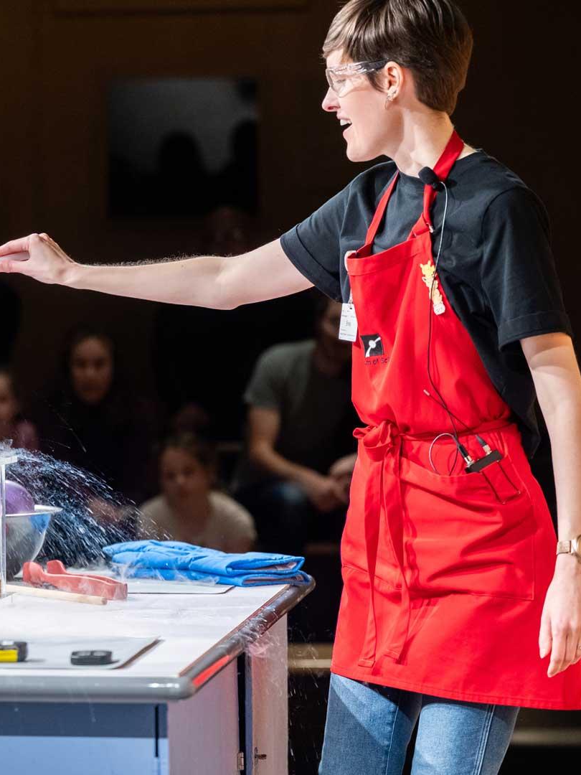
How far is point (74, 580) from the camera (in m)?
4.418
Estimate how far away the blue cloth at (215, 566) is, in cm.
479.7
